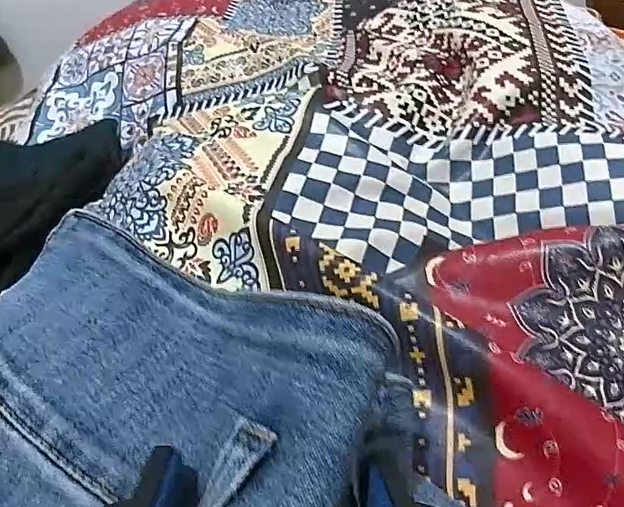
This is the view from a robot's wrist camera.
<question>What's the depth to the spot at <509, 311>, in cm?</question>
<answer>Close to 22.5 cm.</answer>
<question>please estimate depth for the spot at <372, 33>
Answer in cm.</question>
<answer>46.1 cm, roughly.</answer>
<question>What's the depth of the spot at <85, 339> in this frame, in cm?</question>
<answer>Looks like 13.5 cm.</answer>
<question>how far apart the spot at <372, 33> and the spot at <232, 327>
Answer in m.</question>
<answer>approx 0.405 m</answer>
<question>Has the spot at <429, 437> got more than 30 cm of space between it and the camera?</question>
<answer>No</answer>
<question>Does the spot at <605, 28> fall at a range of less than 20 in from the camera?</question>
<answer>Yes</answer>
